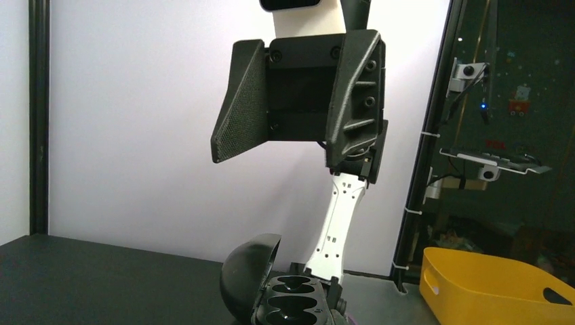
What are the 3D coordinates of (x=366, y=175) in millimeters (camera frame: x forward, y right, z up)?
(539, 140, -19)

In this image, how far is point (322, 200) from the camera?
802 millimetres

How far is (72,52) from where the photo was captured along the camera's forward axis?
75.5cm

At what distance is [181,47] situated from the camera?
748 mm

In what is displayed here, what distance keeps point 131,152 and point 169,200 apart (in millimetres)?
163

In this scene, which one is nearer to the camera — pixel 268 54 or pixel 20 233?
pixel 268 54

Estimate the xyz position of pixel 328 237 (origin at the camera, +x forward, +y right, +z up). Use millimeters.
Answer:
(502, 65, -123)

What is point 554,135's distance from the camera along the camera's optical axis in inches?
80.33

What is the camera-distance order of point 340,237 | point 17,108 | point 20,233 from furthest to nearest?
point 20,233, point 17,108, point 340,237

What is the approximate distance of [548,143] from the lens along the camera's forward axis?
2052 millimetres

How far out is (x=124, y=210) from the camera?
820mm

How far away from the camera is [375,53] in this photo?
17.7 centimetres

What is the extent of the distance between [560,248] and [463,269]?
86.19 inches

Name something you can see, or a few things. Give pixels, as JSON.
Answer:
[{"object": "yellow bin", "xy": [488, 288]}, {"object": "case", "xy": [295, 301]}]

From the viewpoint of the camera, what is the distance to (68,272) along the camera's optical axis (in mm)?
648

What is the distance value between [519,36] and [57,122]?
99.88 inches

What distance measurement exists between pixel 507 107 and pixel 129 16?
2.288 m
